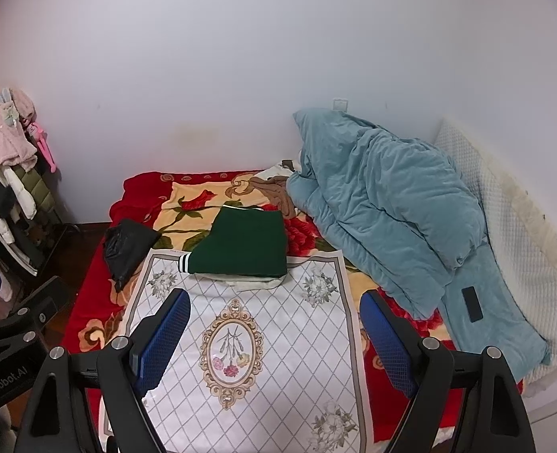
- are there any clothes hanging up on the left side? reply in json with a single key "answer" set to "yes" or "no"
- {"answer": "yes"}
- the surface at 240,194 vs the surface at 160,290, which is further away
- The surface at 240,194.
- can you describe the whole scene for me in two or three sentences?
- a white quilted mat with a floral medallion lies over a red and tan flowered cover, with a folded dark green cloth and a black cloth near its top. a pile of light blue bedding sits on the right with a small dark flat device on it, and clothes hang on the left by a plain pale wall. black and blue gripper parts show along the bottom and left edges.
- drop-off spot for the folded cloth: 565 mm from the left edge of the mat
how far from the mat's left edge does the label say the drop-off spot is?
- 565 mm
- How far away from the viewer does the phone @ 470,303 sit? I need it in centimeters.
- ~85.2 cm.
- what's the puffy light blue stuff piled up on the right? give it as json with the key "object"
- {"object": "bedding"}
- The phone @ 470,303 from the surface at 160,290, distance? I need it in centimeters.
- ~144.2 cm.
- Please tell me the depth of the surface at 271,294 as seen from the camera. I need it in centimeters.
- ~100.9 cm.
